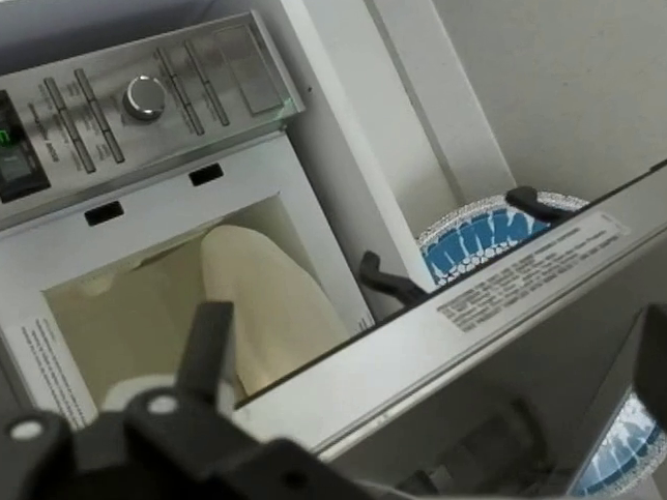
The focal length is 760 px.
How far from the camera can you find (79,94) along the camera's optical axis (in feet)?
1.605

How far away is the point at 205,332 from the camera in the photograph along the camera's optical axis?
0.142 meters

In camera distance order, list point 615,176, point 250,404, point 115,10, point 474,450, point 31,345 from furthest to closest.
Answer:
point 615,176
point 115,10
point 31,345
point 474,450
point 250,404

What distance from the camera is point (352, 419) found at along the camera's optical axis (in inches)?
8.93

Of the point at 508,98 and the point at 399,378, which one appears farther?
the point at 508,98

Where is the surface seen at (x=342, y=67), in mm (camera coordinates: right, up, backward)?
(11, 255, -1064)

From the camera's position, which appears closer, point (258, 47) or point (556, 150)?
point (258, 47)

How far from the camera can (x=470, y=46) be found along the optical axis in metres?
1.118

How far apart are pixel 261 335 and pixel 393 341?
0.445 meters

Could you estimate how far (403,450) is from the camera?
0.254m

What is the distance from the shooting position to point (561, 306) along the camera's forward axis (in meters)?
0.275

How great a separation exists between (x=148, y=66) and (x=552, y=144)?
70.7 centimetres

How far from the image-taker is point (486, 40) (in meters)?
1.094

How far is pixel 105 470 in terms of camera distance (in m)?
0.109

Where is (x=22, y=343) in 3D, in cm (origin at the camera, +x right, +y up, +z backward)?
(-19.4, -5.8, -46.2)

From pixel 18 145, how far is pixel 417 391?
1.097 ft

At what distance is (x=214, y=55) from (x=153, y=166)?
9.9cm

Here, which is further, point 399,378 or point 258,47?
point 258,47

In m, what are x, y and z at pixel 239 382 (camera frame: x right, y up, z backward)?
(-0.096, -0.135, -0.768)

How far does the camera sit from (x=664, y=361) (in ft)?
0.506

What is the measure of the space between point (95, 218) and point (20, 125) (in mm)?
77

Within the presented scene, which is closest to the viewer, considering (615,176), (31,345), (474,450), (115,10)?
(474,450)
